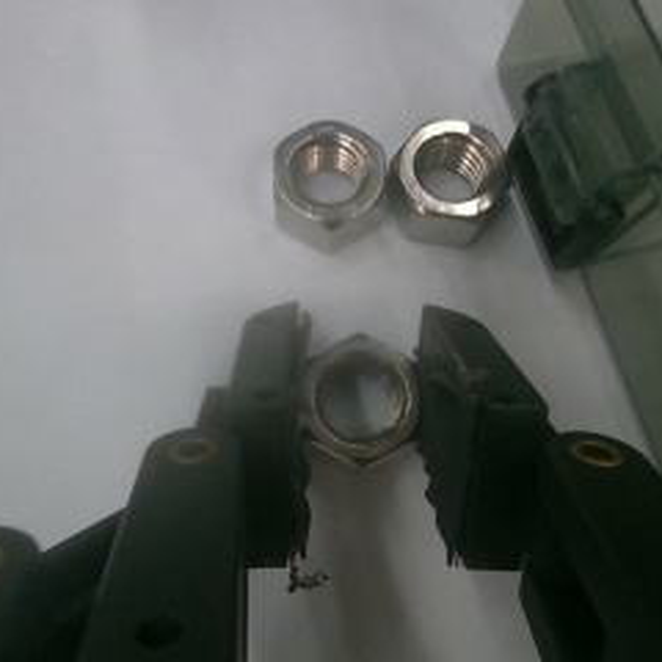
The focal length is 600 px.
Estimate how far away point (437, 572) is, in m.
0.104
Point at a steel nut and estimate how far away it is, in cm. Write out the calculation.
Position in the image: (326, 147)
Opposite edges: (329, 122), (329, 249)
Apparent size = 249 - 122 = 127 px
Physical size ≈ 2.4 cm
Depth = focal length · physical size / apparent size = 600 · 2.4 / 127 = 11.3 cm
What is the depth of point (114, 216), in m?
0.123
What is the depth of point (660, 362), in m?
0.096
